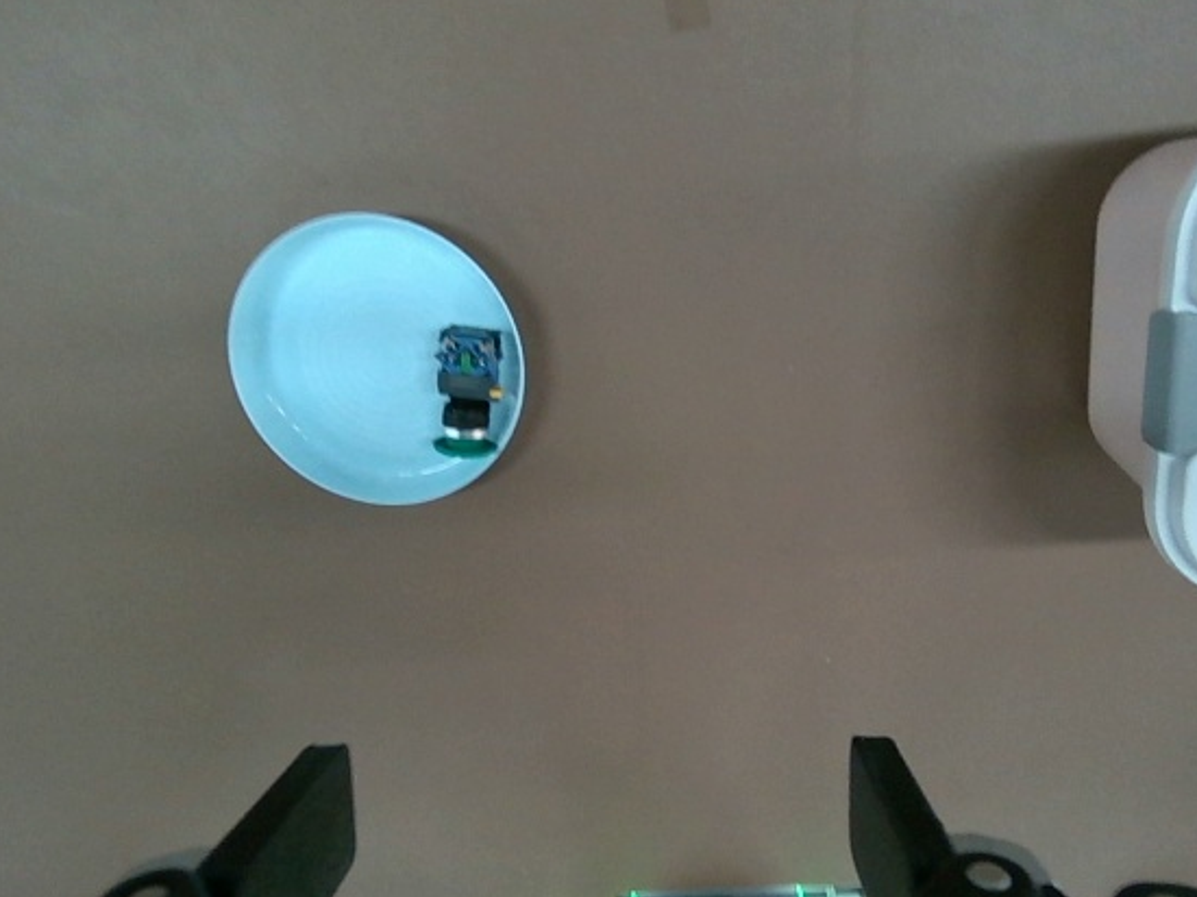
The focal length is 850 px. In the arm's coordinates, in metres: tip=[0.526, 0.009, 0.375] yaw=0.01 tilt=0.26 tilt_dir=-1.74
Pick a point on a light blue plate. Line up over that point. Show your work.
Light blue plate: at (344, 305)
Spot straight below the gripper: (669, 328)
Gap right in the image ~ -0.204 m
Gap up in the image ~ 0.018 m
Image right, in the arm's axes = (cos(yaw), sin(yaw)) = (cos(0.01), sin(0.01)) = (1.000, 0.010)
Image up, in the arm's axes = (-sin(yaw), cos(yaw)) = (-0.010, 1.000)
Move = gap right * image right + gap up * image up = -0.204 * (1.000, 0.010) + 0.018 * (-0.010, 1.000) = (-0.204, 0.016) m
Target = tip + move = (0.526, 0.009) + (-0.204, 0.016) = (0.322, 0.025) m
Distance to move = sqrt((-0.204)**2 + 0.016**2) = 0.205 m
Lined up already (within 0.02 m)? 0.205 >= 0.02, so no
